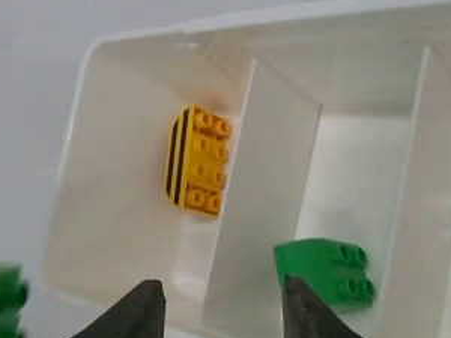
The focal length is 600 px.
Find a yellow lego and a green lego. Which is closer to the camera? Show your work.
Yellow lego: pixel (196, 181), depth ≈ 34.8 cm
Green lego: pixel (332, 265), depth ≈ 27.2 cm
Depths: 27.2 < 34.8
Answer: green lego
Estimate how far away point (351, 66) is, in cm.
26.2
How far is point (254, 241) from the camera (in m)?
0.293
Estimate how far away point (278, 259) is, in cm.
28.2
